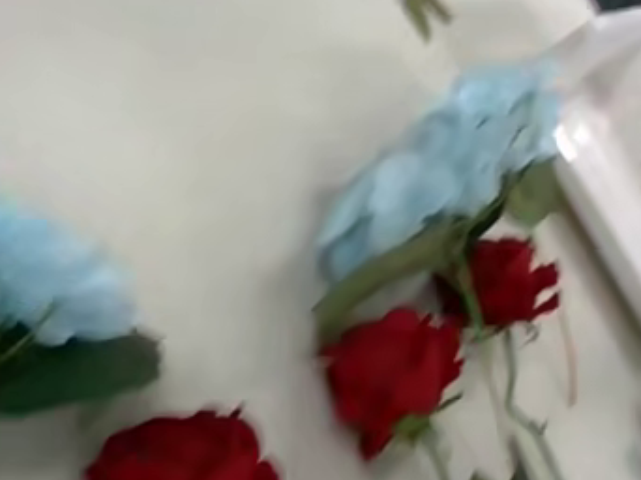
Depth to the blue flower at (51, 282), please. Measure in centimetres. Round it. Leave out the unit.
28
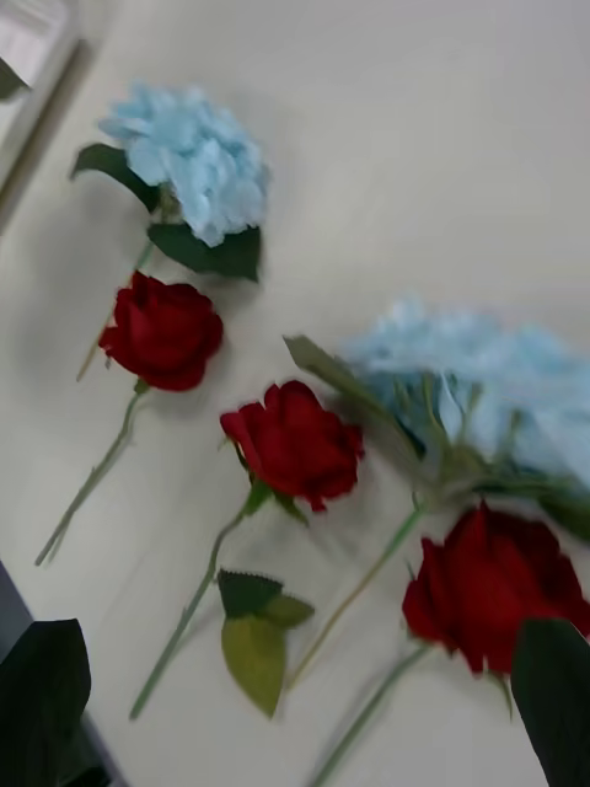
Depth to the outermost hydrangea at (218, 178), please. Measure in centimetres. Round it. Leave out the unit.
36
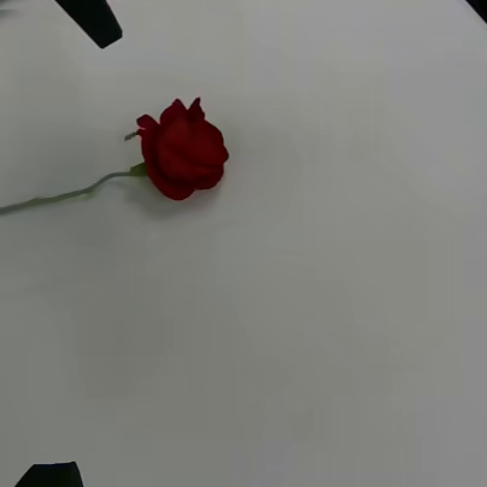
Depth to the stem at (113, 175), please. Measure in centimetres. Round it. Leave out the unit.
50
